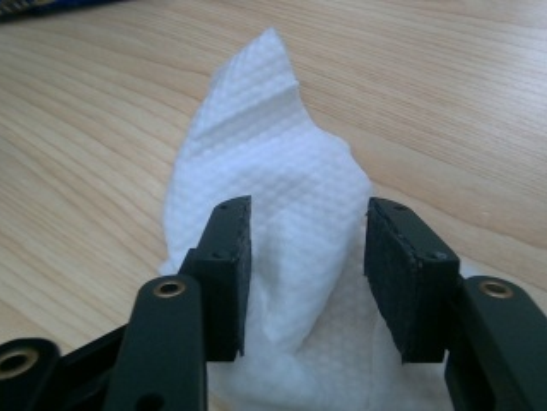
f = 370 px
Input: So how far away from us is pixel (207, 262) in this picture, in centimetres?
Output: Maybe 6.9 cm.
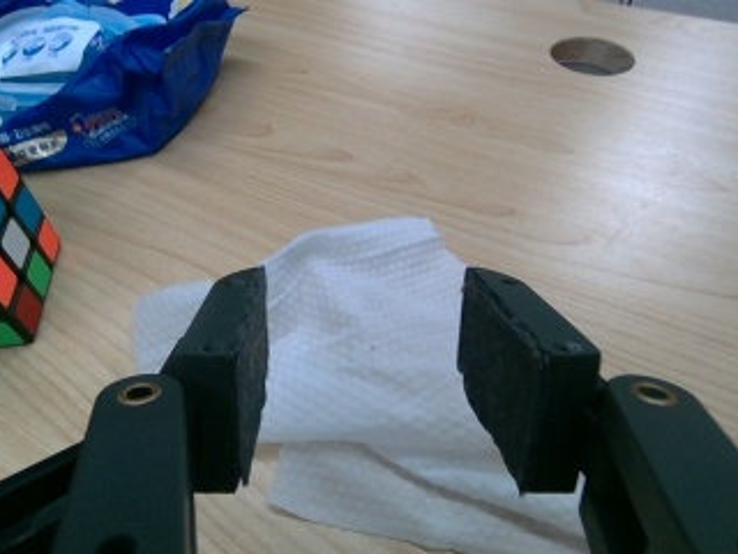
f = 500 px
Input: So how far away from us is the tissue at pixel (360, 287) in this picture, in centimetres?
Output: Maybe 20.2 cm.
